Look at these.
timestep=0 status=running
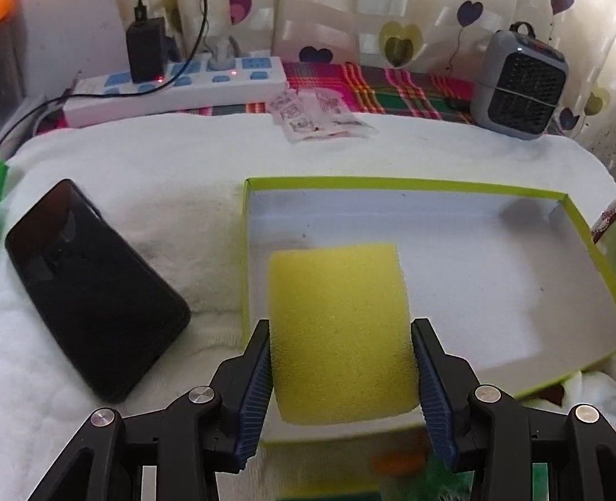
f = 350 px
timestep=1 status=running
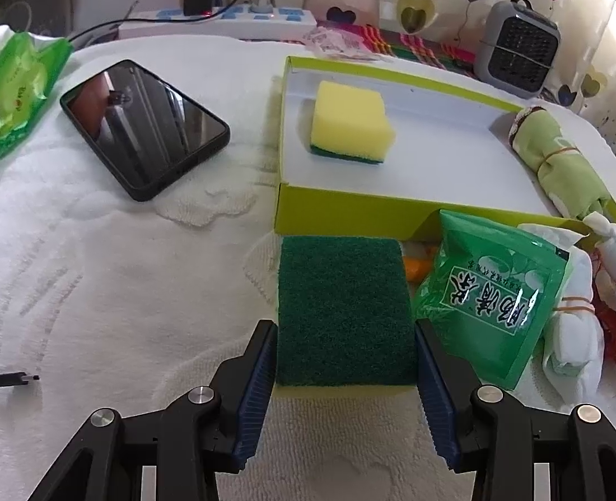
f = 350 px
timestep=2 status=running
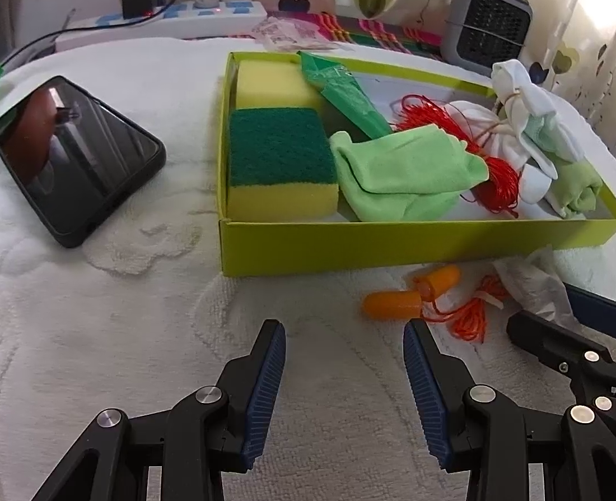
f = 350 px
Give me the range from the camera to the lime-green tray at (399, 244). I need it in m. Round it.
Around 0.14 m
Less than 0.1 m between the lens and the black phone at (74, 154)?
No
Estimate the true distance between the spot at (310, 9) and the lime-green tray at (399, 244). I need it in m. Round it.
Around 0.44 m
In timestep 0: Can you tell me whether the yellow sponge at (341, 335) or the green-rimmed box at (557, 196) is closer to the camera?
The yellow sponge
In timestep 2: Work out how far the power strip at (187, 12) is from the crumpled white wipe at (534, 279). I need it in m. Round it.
Around 0.42 m
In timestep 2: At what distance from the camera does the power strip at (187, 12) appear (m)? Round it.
Around 0.31 m
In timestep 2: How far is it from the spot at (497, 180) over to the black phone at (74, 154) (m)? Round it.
Around 0.24 m
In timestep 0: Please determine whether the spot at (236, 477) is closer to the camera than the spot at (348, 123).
Yes
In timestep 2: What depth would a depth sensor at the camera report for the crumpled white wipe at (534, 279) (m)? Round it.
Around 0.15 m
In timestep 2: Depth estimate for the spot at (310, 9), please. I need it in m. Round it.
Around 0.41 m
